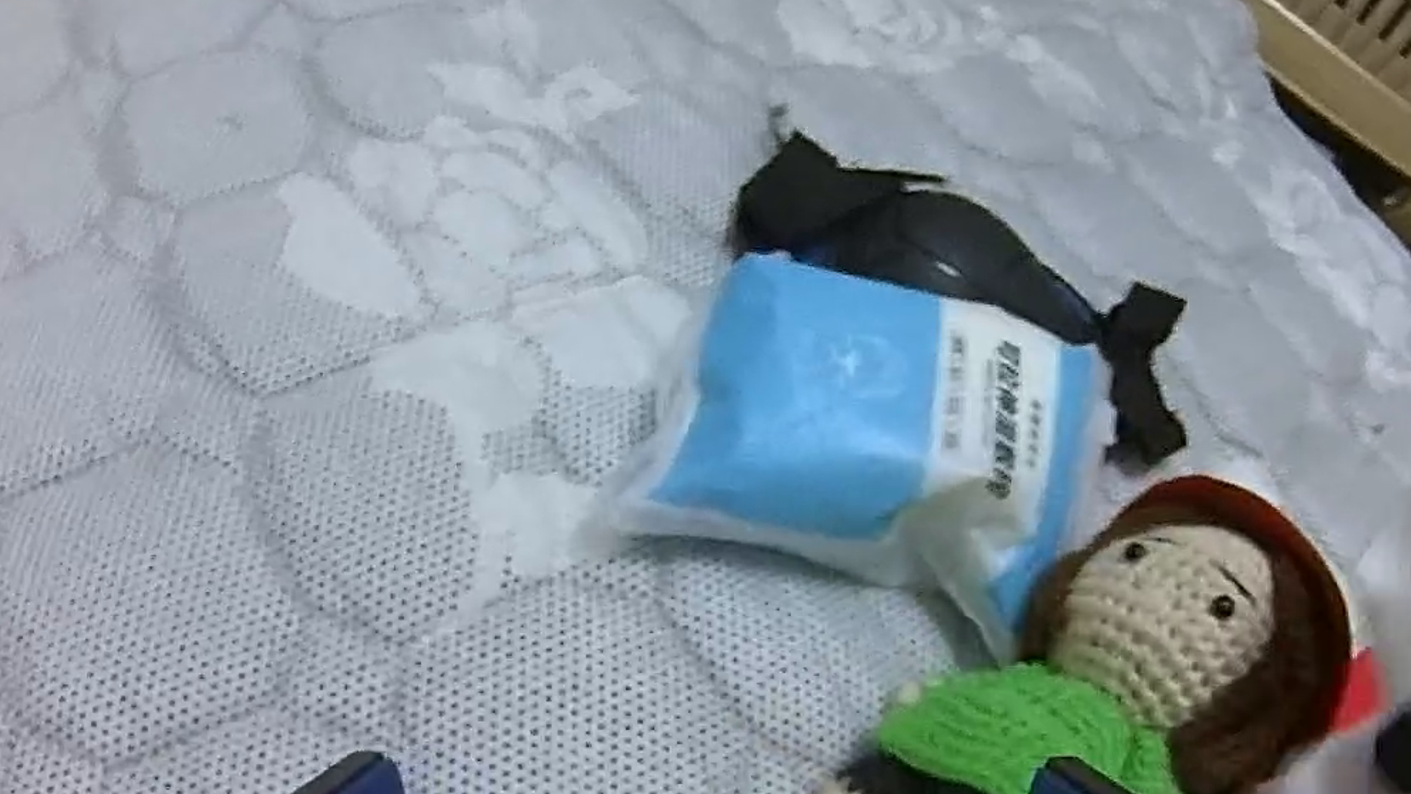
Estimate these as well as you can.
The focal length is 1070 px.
Were the blue wet-wipe pack and the crocheted doll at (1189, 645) swapped, would the camera then see the blue wet-wipe pack to the right or left of the crocheted doll?
right

Suppose the crocheted doll gets bumped leftward in the photo. Does that move it toward the centre?
yes

Which is nearer to bumping into the bottom border of the picture: the crocheted doll or the blue wet-wipe pack?
the crocheted doll

Which side of the photo, top or bottom, should a crop start from so that the crocheted doll disappears before the blue wet-wipe pack?
bottom

